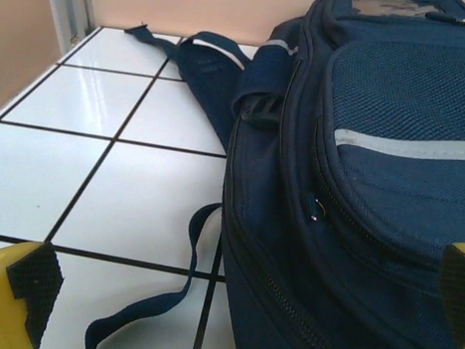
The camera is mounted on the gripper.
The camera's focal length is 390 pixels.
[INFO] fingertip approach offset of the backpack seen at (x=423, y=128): 87 mm
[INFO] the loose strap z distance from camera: 361 mm
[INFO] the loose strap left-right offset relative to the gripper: 36 mm to the left
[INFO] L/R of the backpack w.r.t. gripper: right
